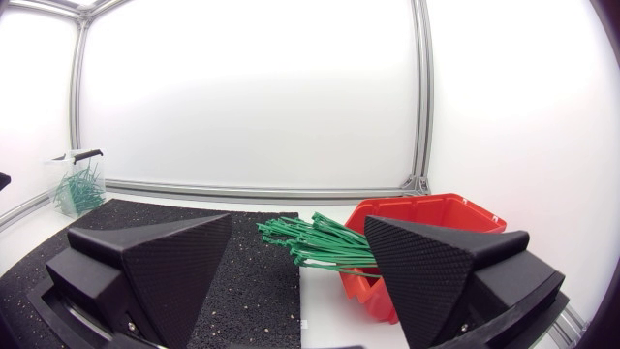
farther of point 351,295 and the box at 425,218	box at 425,218
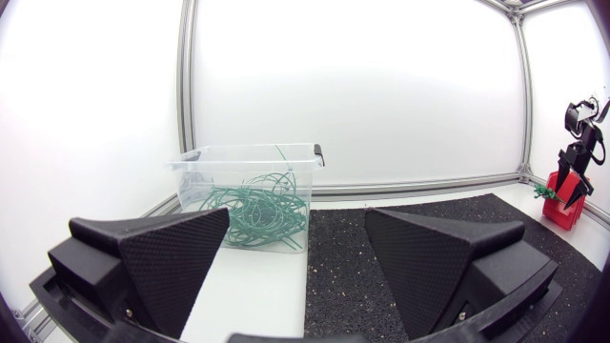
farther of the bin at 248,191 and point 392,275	bin at 248,191
